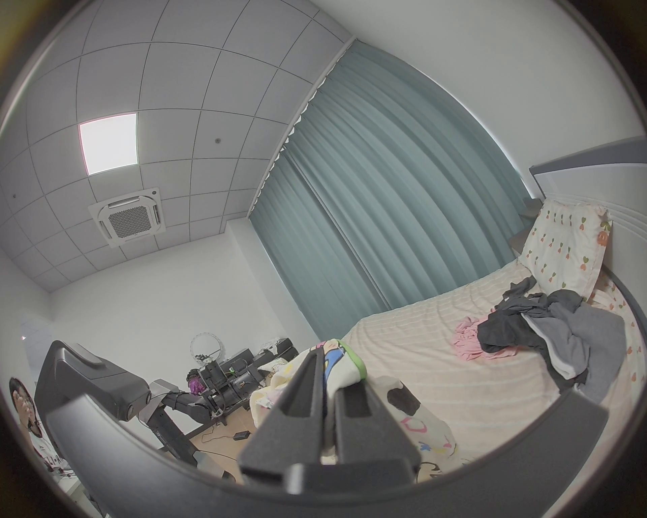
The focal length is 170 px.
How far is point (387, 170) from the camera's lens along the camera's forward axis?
1.448 meters

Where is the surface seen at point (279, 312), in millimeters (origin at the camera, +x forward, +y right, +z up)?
(2875, -753, -906)

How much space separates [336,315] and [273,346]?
3.751ft

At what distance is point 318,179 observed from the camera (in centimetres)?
197.4

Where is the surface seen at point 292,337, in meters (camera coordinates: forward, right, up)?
(2.800, -0.518, -1.323)

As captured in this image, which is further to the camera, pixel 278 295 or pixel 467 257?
pixel 278 295

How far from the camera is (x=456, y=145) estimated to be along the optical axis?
39.91 inches

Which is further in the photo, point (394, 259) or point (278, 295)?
point (278, 295)

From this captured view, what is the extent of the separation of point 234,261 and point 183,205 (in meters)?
1.389

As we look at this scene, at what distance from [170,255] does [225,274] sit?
1.094m

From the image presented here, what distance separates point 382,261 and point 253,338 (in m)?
2.421

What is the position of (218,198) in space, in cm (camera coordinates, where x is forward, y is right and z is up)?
(240.0, -164.4, 94.4)

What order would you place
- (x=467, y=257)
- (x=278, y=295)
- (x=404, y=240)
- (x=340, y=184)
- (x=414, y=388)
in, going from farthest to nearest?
(x=278, y=295), (x=340, y=184), (x=404, y=240), (x=467, y=257), (x=414, y=388)

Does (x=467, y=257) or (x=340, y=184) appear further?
(x=340, y=184)

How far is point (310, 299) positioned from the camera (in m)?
2.790

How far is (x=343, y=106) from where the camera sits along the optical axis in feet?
4.828

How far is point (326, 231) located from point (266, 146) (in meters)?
1.450

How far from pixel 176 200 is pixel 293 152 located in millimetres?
1744

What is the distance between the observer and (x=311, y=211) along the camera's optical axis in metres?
2.211

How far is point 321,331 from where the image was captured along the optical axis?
9.387 ft

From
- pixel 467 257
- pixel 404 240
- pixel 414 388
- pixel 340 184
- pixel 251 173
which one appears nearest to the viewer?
pixel 414 388

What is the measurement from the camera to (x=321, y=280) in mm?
2469

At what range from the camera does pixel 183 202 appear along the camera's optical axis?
1.985 metres
